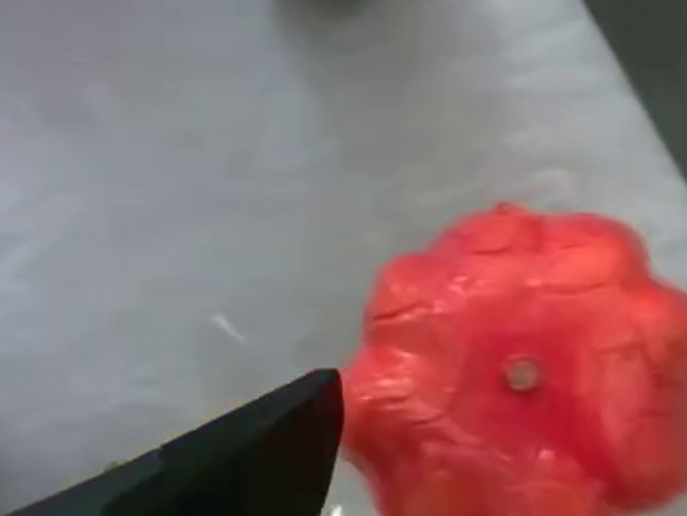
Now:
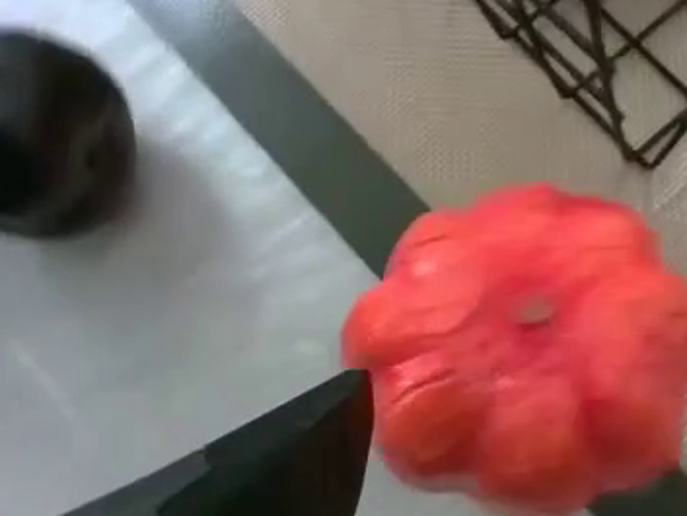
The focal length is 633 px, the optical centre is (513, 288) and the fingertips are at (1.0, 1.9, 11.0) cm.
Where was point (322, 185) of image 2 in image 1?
out of view
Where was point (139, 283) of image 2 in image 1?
[382, 62]
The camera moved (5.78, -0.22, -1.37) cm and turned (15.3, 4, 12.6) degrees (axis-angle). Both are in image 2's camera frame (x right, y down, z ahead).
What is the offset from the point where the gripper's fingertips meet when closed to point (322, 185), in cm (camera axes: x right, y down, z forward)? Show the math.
Match in image 1: out of view, so can't triangulate
Estimated depth ≈ 19.3 cm
Right of the camera = (x − centre x) × depth ÷ focal length = (322 − 513) × 19.3 ÷ 633 = -5.8 cm
Down from the camera = (y − centre y) × depth ÷ focal length = (185 − 288) × 19.3 ÷ 633 = -3.1 cm
Offset = (right, down, depth) − fingertips = (-5.8, -3.1, 19.3) − (1.0, 1.9, 11.0) = (-6.8, -5.0, 8.3) cm
Between the fingers? no
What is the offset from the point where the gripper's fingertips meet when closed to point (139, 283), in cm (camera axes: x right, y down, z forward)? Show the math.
Match in image 1: (382, 62)
Lens distortion: small
Corrected for the turn = (382, 62) rotated by (-15.3, -4, -12.6) degrees = (316, 273)
Parallax in x = 316 − 139 = 177 px
Pixels from centre = 316 − 513 = -197 px
Depth = (focal length × move right − pixels from centre × move ahead) ÷ parallax = (633 × 5.78 − (-197) × (-1.37)) ÷ 177 = (3658.74 − 269.89) ÷ 177 = 3388.85 ÷ 177 = 19.1 cm
Right of the camera ≈ -11.4 cm
Down from the camera ≈ -0.1 cm
Offset = (right, down, depth) − fingertips = (-11.4, -0.1, 19.1) − (1.0, 1.9, 11.0) = (-12.4, -2.0, 8.1) cm
Between the fingers? no
